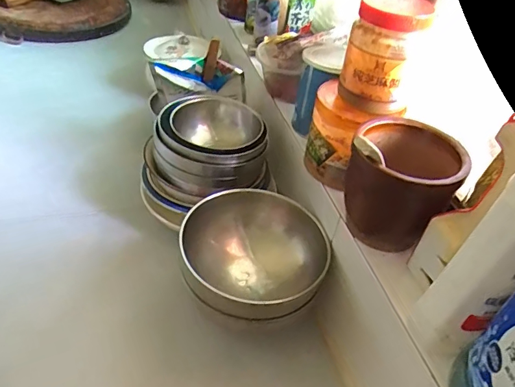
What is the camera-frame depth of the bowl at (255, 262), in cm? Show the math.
Edges: (180, 254), (332, 254)
Actual span across the line of sight ≈ 17.9 cm
Span in the image = 332 − 180 = 152 px
Focal length ≈ 440 px
Distance = focal length × actual span ÷ span in the image = 440 × 17.9 ÷ 152 = 51.8 cm
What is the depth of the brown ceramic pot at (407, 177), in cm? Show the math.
Edges: (401, 117), (401, 252)
Actual span across the line of sight ≈ 13.3 cm
Span in the image = 252 − 117 = 135 px
Distance = focal length × actual span ÷ span in the image = 440 × 13.3 ÷ 135 = 43.3 cm
